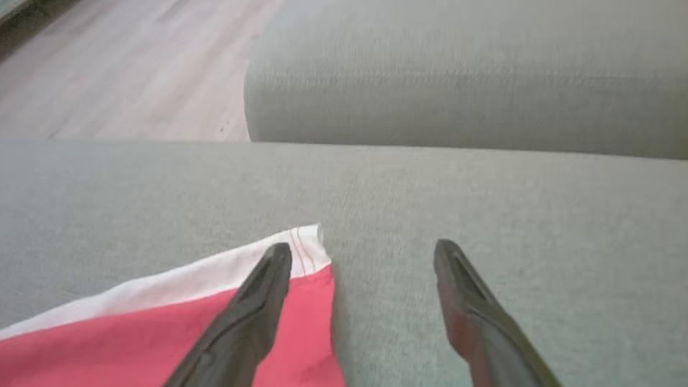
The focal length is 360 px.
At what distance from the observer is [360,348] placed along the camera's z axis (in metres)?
0.165

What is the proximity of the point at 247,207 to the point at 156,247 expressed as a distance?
0.214 feet

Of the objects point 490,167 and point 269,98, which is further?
point 269,98

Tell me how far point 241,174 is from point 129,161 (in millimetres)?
124

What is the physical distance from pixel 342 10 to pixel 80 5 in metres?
2.217

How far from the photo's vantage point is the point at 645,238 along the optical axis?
0.183 m

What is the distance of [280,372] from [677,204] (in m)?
0.243

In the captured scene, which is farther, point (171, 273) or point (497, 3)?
point (497, 3)

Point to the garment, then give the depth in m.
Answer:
(111, 376), 0.165 m

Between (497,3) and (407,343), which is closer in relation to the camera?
(407,343)

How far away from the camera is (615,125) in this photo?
34.5cm

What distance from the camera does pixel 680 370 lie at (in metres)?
0.135

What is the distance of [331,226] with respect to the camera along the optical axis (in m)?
0.224

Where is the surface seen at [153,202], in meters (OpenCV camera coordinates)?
(-0.145, 0.008, 0.276)

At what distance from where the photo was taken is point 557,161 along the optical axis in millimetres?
248

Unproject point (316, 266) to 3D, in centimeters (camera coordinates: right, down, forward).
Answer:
(-1.5, 4.0, 19.2)

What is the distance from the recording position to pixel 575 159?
0.246 m

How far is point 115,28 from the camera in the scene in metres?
1.644
